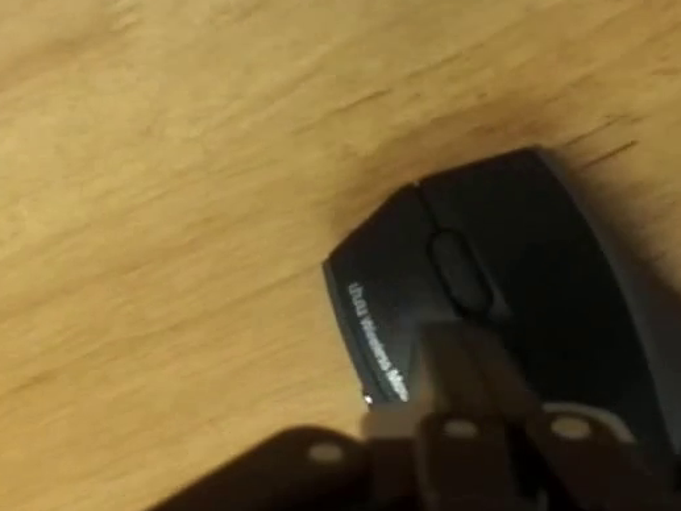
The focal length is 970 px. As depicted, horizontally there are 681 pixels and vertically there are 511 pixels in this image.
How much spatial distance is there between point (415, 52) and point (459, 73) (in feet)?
0.034

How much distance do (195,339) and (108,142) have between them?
0.052 metres

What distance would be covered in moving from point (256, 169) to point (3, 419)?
0.096 meters

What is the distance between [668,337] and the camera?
0.201 m

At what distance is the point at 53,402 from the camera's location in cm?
24.3

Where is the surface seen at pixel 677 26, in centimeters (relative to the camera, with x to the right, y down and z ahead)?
(6.9, -4.7, 20.6)

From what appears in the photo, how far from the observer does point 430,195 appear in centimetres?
20.1

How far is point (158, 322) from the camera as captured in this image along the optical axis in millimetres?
234

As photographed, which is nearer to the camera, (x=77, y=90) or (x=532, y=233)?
(x=532, y=233)

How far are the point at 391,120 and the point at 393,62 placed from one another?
0.013m

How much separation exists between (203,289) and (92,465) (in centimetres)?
5.9

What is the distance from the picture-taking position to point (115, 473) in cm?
24.7

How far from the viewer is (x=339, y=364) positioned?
0.234 metres

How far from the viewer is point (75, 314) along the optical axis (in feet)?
0.773

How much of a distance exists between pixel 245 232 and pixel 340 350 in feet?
0.120

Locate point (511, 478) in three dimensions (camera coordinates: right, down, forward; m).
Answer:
(0.020, 0.026, 0.114)

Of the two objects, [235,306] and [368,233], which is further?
[235,306]

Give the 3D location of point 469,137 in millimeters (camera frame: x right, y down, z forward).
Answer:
(28, -26, 215)

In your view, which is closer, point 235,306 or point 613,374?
point 613,374

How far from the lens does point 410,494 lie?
122 mm

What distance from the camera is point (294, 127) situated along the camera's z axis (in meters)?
0.218
